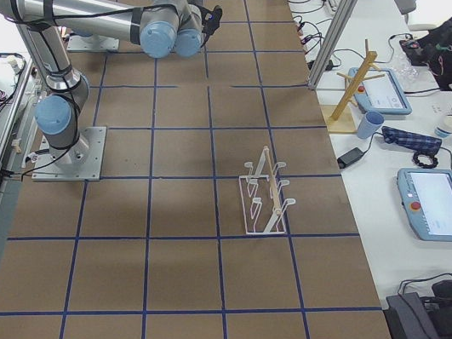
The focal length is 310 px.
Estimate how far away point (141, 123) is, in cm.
131.1
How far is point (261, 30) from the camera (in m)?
1.624
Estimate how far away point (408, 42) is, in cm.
166.4
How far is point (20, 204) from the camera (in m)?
1.124
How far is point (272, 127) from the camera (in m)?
1.298
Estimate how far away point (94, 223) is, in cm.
108.9
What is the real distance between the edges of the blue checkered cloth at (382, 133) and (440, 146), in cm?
23.7
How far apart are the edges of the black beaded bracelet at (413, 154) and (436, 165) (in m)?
0.093
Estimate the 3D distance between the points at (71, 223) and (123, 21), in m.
0.675
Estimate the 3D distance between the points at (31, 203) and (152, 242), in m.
0.468
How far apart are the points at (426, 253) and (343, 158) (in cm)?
44.5
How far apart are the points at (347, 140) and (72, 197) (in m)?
1.167
